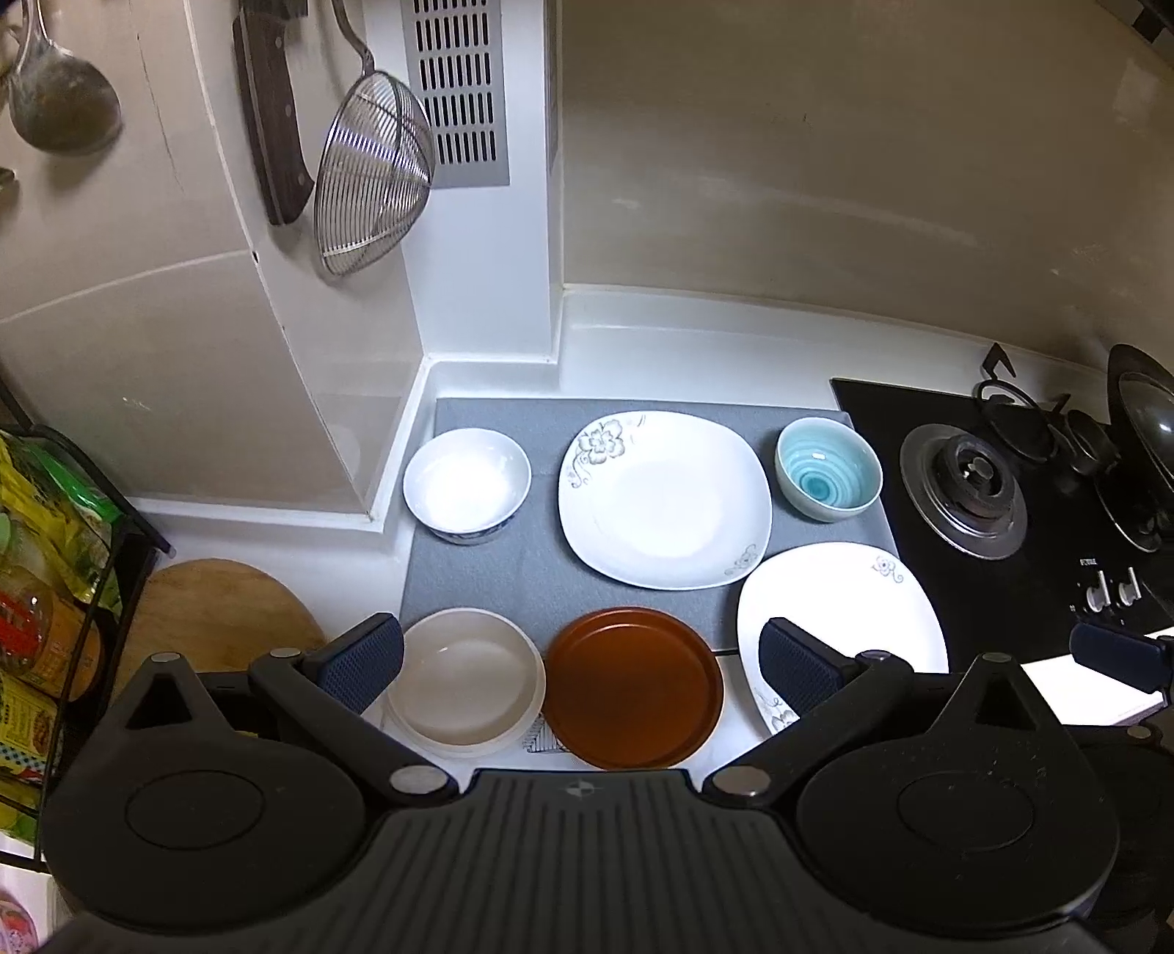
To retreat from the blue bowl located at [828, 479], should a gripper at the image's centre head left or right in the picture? left
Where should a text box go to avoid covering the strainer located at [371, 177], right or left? right
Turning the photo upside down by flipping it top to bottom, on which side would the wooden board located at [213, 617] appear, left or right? left
